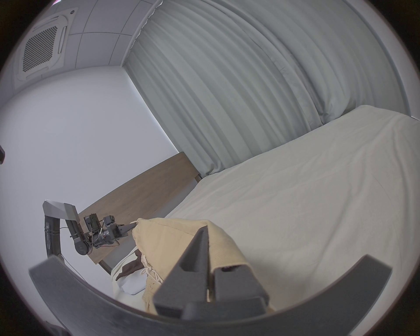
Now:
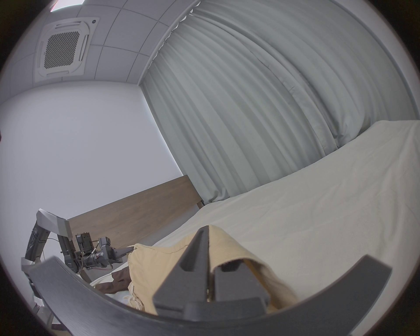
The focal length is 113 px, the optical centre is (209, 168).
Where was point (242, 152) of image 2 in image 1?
[235, 127]
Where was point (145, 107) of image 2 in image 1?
[132, 88]
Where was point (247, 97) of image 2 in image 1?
[239, 75]
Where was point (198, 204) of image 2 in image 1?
[196, 178]
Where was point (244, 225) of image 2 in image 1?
[243, 189]
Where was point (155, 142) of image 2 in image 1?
[148, 122]
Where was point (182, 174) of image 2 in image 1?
[177, 151]
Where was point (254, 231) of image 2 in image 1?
[252, 192]
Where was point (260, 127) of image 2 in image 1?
[251, 103]
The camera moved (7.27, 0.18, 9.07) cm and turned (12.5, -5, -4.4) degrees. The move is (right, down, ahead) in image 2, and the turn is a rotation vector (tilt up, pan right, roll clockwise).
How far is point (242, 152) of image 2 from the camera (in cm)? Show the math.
In image 1: (235, 127)
Lens distortion: small
Corrected for the turn = (235, 127) rotated by (-12.5, 5, 4.4) degrees = (246, 155)
Disparity in x = 246 - 242 = 4 px, too small to triangulate
Depth ≈ 104.3 cm
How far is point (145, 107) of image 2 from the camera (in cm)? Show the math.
In image 1: (132, 88)
Lens distortion: too large to triangulate
Depth ≈ 159.7 cm
